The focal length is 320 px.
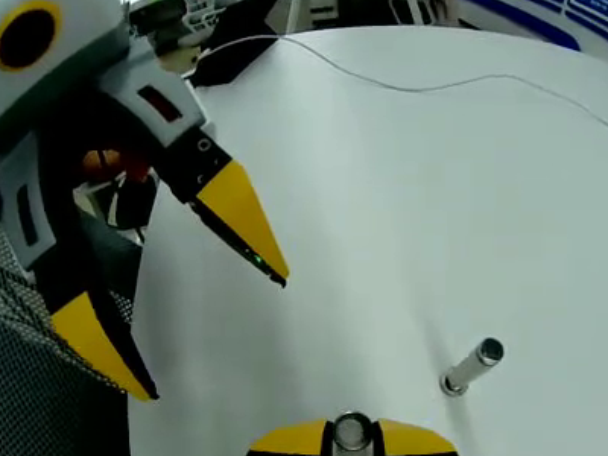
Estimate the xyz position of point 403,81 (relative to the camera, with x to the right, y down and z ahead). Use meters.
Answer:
(0.121, -0.195, 0.374)

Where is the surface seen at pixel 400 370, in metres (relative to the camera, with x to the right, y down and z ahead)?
(0.052, 0.078, 0.159)

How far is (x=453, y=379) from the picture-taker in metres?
0.134

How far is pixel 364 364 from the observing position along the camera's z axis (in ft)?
0.541

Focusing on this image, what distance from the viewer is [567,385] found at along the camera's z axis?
127 mm

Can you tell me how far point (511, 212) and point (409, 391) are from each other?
0.164 metres

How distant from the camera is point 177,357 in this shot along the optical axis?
0.603 feet

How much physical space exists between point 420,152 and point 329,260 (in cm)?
14.0

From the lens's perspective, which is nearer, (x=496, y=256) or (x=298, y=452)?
(x=298, y=452)

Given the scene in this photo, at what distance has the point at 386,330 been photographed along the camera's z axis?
175 millimetres

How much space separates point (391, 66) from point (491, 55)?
0.220m

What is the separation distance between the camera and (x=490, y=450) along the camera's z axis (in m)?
0.118

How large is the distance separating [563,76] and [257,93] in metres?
0.534

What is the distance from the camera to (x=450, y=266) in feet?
0.640

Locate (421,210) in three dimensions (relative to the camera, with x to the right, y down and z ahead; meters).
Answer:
(0.087, -0.014, 0.230)

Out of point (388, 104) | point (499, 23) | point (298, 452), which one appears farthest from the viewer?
point (499, 23)

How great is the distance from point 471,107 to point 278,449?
37.9 cm

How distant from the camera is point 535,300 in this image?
0.168 m

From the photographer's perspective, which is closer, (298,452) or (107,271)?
(298,452)

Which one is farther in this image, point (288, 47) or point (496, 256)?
point (288, 47)

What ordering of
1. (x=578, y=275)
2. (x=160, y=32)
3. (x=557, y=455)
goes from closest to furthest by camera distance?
(x=557, y=455), (x=578, y=275), (x=160, y=32)

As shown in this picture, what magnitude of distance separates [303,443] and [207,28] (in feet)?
8.934

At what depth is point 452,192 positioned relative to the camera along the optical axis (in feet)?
0.780
